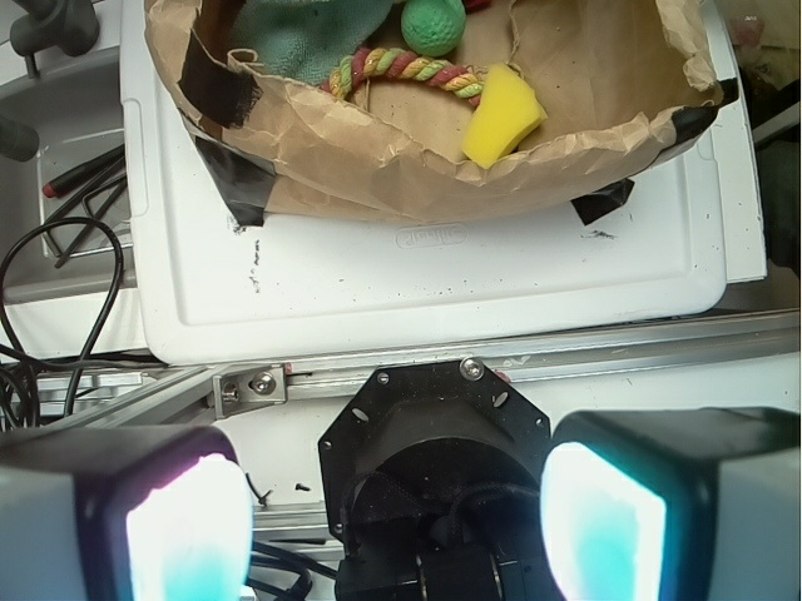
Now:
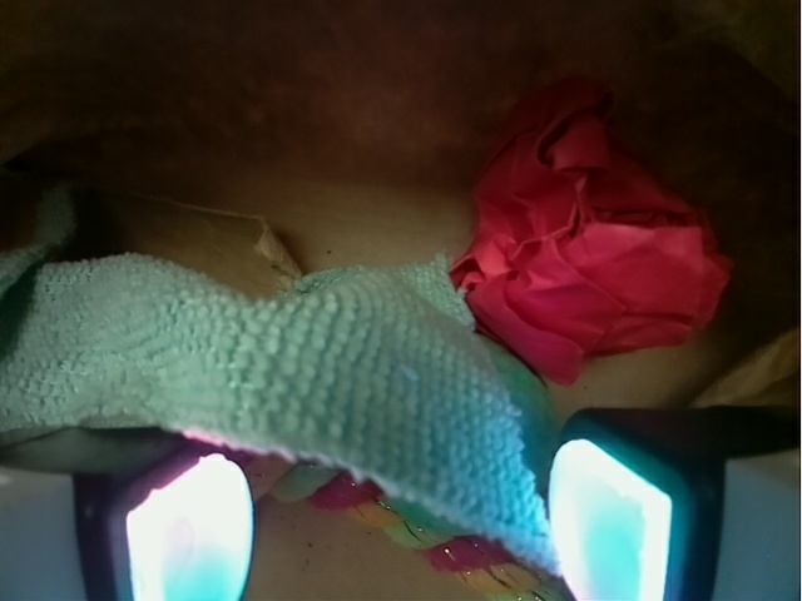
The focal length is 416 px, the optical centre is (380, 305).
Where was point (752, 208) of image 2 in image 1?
out of view
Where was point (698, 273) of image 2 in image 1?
out of view
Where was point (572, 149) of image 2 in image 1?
out of view
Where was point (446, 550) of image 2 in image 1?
[442, 84]
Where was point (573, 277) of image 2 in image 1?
out of view
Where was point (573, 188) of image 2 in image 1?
out of view
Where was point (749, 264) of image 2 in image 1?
out of view
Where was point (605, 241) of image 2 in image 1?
out of view
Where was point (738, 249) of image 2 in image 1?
out of view
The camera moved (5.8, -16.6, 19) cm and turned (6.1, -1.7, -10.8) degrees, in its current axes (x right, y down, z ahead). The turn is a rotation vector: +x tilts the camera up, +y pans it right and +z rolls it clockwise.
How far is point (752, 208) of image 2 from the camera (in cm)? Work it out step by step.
In image 1: out of view, so can't triangulate
Depth by eye ≈ 8.8 cm
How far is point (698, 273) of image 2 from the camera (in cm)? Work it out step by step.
In image 1: out of view, so can't triangulate
Depth by eye ≈ 5.6 cm
